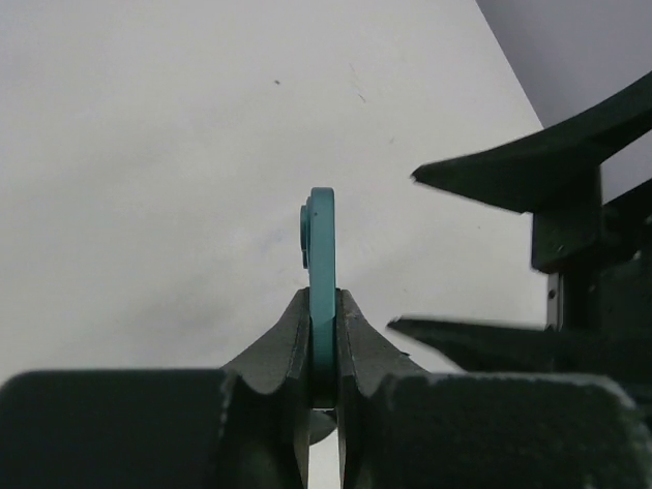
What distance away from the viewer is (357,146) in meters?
0.524

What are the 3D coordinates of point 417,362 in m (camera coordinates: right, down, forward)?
(0.113, 0.146, 0.498)

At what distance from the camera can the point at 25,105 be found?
1.294ft

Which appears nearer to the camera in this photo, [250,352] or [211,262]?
[250,352]

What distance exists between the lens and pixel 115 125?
0.421m

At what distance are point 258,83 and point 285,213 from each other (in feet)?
0.533

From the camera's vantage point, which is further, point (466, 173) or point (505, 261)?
point (505, 261)

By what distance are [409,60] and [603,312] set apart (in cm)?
49.8

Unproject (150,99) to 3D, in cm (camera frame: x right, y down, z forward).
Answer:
(-18.9, -15.6, 43.9)

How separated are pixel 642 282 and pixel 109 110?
466mm

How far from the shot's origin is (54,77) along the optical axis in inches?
16.08

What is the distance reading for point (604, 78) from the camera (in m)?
0.605

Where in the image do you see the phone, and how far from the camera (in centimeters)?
(322, 256), 12.2 centimeters

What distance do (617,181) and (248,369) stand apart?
2.504 ft

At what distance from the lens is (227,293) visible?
0.431m

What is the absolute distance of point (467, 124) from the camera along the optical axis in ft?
1.970

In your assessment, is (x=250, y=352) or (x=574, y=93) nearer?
(x=250, y=352)

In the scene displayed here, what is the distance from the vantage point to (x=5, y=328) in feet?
1.167
